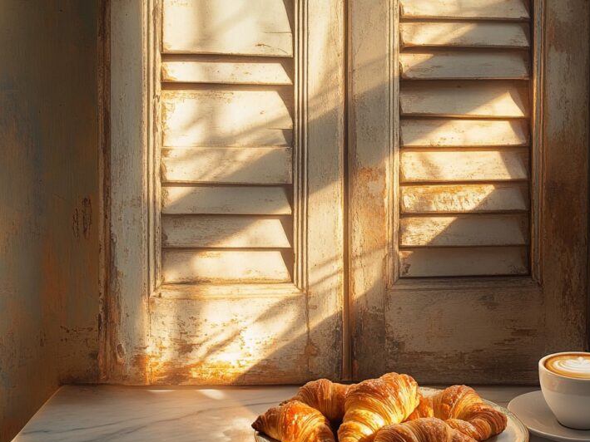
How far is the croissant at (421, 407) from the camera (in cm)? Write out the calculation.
Endpoints: (408, 416), (433, 415)
Physical size ≈ 3.5 cm
Size in pixels = √((433 − 408)² + (416 − 415)²) = 25 px
Focal length ≈ 730 px
Distance = focal length × physical size / size in pixels = 730 × 3.5 / 25 = 102.2 cm
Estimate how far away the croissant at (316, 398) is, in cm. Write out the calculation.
Endpoints: (289, 400), (343, 414)
Physical size ≈ 8.0 cm
Size in pixels = √((343 − 289)² + (414 − 400)²) = 56 px
Distance = focal length × physical size / size in pixels = 730 × 8.0 / 56 = 104.3 cm
